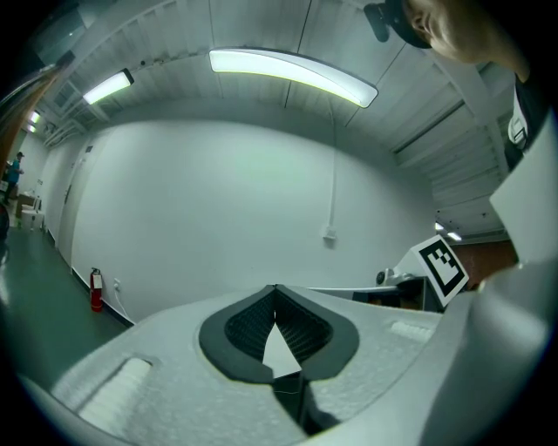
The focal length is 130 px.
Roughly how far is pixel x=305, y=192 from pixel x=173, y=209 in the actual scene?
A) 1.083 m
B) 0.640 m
A
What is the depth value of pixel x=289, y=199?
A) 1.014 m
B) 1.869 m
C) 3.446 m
A
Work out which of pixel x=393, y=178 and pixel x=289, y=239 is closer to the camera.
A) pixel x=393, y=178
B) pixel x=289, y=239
B
